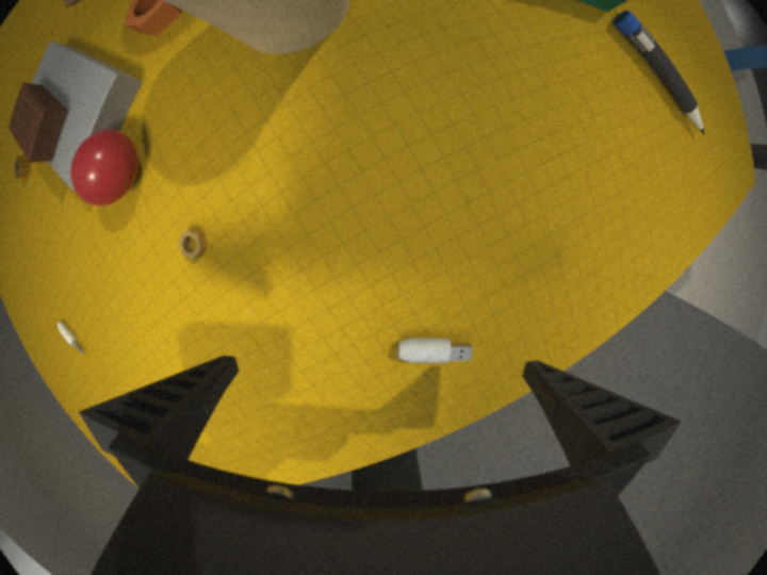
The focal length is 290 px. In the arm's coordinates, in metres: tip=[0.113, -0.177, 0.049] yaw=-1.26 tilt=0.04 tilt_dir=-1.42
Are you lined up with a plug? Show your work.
Plug: at (434, 350)
Spot straight below the gripper: (378, 316)
Gap right in the image ~ 0.027 m
Gap up in the image ~ -0.013 m
Image right, in the arm's axes = (cos(yaw), sin(yaw)) = (cos(-1.26), sin(-1.26)) = (0.306, -0.952)
Image up, in the arm's axes = (-sin(yaw), cos(yaw)) = (0.952, 0.306)
Move = gap right * image right + gap up * image up = 0.027 * (0.306, -0.952) + (-0.013) * (0.952, 0.306) = (-0.004, -0.030) m
Goal = tip + move = (0.113, -0.177) + (-0.004, -0.030) = (0.109, -0.207) m
Length of the move = sqrt((-0.004)**2 + (-0.030)**2) = 0.030 m
Lined up (within 0.02 m)? 0.030 >= 0.02, so no
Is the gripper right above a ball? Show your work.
Ball: at (104, 167)
Spot straight below the gripper: (378, 316)
Gap right in the image ~ -0.125 m
Gap up in the image ~ 0.083 m
Image right, in the arm's axes = (cos(yaw), sin(yaw)) = (cos(-1.26), sin(-1.26)) = (0.306, -0.952)
Image up, in the arm's axes = (-sin(yaw), cos(yaw)) = (0.952, 0.306)
Move = gap right * image right + gap up * image up = -0.125 * (0.306, -0.952) + 0.083 * (0.952, 0.306) = (0.041, 0.144) m
Goal = tip + move = (0.113, -0.177) + (0.041, 0.144) = (0.154, -0.033) m
Length of the move = sqrt(0.041**2 + 0.144**2) = 0.150 m
Lined up (within 0.02 m)? 0.150 >= 0.02, so no
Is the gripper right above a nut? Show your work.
Nut: at (188, 246)
Spot straight below the gripper: (378, 316)
Gap right in the image ~ -0.096 m
Gap up in the image ~ 0.038 m
Image right, in the arm's axes = (cos(yaw), sin(yaw)) = (cos(-1.26), sin(-1.26)) = (0.306, -0.952)
Image up, in the arm's axes = (-sin(yaw), cos(yaw)) = (0.952, 0.306)
Move = gap right * image right + gap up * image up = -0.096 * (0.306, -0.952) + 0.038 * (0.952, 0.306) = (0.007, 0.103) m
Goal = tip + move = (0.113, -0.177) + (0.007, 0.103) = (0.120, -0.074) m
Length of the move = sqrt(0.007**2 + 0.103**2) = 0.103 m
Lined up (within 0.02 m)? 0.103 >= 0.02, so no
